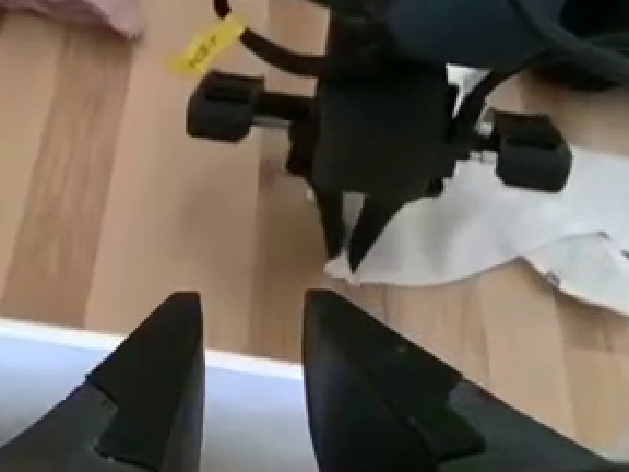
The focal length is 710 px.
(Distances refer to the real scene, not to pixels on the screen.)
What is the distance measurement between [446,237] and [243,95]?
0.155m

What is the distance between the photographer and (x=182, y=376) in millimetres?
76

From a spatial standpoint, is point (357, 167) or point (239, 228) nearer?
point (357, 167)

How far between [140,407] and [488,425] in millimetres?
32

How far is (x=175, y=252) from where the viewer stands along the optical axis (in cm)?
39.1

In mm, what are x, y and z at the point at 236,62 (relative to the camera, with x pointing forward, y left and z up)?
(462, 52, 115)

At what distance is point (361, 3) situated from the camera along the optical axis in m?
0.294

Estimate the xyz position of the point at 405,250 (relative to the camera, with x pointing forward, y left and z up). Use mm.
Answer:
(421, -49, -8)

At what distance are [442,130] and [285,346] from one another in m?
0.144

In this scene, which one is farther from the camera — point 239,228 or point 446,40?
point 239,228

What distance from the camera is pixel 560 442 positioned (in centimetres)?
6.8

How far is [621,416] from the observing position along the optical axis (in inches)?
16.19

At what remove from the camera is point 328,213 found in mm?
388

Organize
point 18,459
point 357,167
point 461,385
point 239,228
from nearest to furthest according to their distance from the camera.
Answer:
1. point 18,459
2. point 461,385
3. point 357,167
4. point 239,228

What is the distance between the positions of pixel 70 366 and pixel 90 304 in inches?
9.10

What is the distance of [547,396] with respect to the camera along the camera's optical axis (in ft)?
1.331

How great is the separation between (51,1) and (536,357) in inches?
14.21

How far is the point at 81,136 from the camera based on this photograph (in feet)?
1.347

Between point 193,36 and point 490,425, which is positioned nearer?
point 490,425

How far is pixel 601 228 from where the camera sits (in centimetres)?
46.1

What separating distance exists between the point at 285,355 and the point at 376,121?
139 millimetres

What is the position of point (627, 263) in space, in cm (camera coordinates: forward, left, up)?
(45.4, -17.9, -1.5)

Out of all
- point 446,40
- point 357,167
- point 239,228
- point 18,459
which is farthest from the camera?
point 239,228
